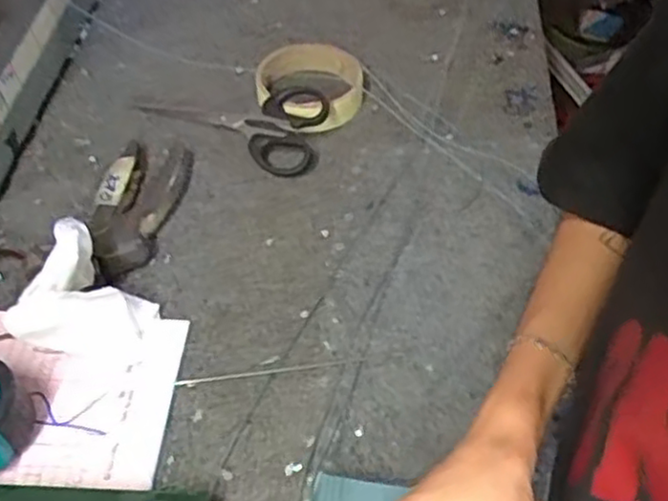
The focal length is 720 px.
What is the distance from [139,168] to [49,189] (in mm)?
66

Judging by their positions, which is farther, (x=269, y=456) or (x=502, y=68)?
(x=502, y=68)

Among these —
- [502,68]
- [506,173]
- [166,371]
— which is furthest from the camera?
[502,68]

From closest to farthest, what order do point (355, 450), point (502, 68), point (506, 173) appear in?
point (355, 450), point (506, 173), point (502, 68)

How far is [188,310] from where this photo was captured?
46.7cm

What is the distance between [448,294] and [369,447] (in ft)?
0.406

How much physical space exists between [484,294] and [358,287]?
8.3 centimetres

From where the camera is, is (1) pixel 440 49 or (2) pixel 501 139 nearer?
(2) pixel 501 139

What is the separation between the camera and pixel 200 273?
488 millimetres

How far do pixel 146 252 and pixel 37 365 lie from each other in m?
0.100

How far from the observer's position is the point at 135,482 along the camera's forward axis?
38.8cm

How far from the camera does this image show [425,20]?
27.02 inches

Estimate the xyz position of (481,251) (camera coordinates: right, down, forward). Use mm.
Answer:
(102, 1, 496)

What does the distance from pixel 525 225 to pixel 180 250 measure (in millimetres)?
244

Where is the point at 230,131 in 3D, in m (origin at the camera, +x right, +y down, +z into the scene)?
(-0.080, -0.092, 0.575)

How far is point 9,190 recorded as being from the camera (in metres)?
0.534

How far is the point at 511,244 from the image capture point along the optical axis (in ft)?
1.644

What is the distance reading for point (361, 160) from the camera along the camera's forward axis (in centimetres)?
55.8

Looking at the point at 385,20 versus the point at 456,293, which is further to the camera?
the point at 385,20

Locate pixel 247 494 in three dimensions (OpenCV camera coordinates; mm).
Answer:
(-47, 133, 385)

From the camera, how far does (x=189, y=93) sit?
2.028ft

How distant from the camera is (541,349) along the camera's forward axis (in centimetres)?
34.8

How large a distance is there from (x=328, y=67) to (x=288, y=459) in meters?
0.347
